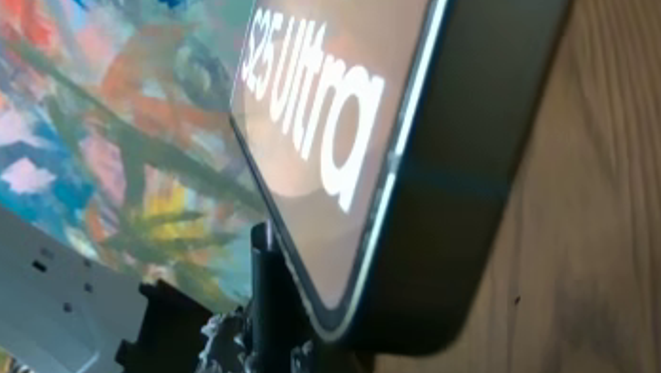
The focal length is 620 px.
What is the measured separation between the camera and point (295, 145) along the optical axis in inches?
2.35

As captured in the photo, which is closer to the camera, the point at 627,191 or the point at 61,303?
the point at 61,303

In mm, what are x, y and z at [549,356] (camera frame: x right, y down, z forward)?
(111, 87, 341)

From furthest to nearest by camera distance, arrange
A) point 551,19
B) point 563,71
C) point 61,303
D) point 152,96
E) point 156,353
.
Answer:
point 152,96, point 563,71, point 156,353, point 61,303, point 551,19

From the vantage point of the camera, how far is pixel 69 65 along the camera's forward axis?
3.168 feet

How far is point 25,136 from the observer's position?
43.72 inches

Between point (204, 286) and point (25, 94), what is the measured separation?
1.868 feet

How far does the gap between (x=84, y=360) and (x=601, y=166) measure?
31.4 centimetres

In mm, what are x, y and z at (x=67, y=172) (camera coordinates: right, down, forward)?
(-520, -27, 1170)

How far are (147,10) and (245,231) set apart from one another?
0.49 m

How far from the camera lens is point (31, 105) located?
1.05 meters

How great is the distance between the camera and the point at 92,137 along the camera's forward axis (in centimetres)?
108.5

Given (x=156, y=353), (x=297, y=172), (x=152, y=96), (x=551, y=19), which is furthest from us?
(x=152, y=96)

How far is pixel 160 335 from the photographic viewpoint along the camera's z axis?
0.35 metres

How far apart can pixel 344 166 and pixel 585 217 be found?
35.7 cm

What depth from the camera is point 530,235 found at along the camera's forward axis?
1.314 feet

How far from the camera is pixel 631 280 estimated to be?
12.90 inches

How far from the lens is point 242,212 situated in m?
1.16

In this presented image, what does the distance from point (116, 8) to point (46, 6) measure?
0.398 ft

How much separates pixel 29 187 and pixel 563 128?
3.655ft

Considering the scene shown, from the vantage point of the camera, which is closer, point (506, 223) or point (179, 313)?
point (179, 313)

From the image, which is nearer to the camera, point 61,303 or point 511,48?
point 511,48

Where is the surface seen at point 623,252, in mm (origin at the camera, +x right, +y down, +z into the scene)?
(150, 33, 341)
